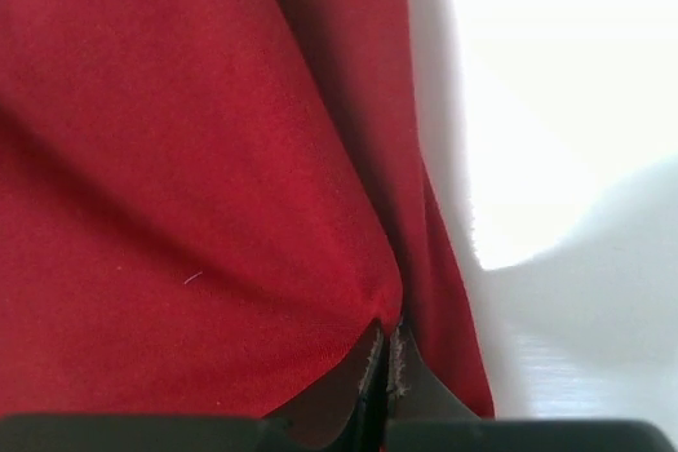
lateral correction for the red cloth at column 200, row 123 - left 5.7 cm
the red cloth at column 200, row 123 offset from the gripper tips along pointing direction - 4.8 cm
